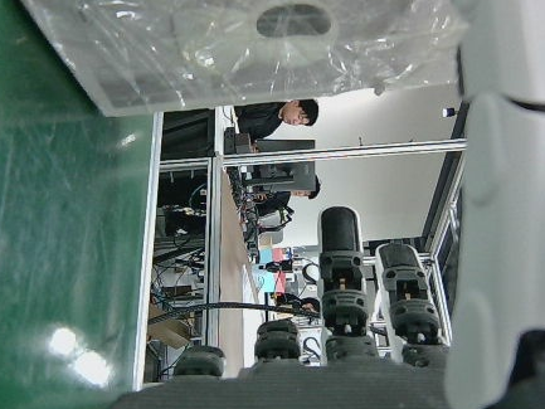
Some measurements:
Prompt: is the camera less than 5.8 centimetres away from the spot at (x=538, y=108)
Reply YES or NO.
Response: NO

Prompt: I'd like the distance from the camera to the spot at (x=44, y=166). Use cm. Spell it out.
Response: twenty centimetres

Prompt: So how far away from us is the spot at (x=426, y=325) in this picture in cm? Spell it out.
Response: twenty-two centimetres

